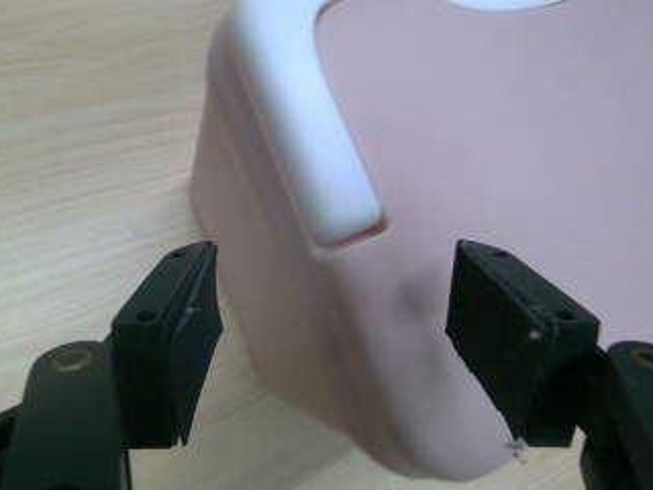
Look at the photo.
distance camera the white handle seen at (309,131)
0.105 metres
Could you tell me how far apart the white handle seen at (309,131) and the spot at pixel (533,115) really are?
0.085 metres
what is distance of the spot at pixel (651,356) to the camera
0.069 metres
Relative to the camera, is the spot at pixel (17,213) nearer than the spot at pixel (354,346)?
No
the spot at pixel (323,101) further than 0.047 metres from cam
Yes
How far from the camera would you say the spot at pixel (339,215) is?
0.107 metres
